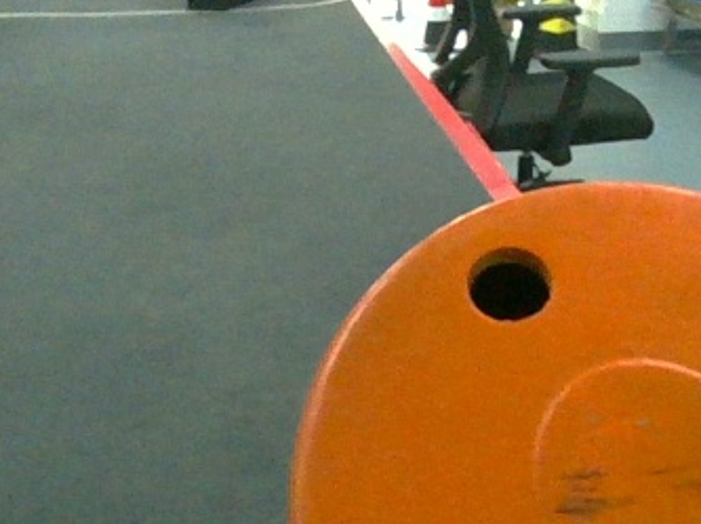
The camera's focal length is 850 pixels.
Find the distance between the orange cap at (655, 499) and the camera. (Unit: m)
0.072
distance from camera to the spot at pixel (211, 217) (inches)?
29.2
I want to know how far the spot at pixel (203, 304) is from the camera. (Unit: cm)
60.5
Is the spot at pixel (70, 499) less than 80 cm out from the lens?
yes
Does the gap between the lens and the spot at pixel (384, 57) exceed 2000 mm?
no
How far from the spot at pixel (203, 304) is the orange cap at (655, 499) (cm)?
54.8
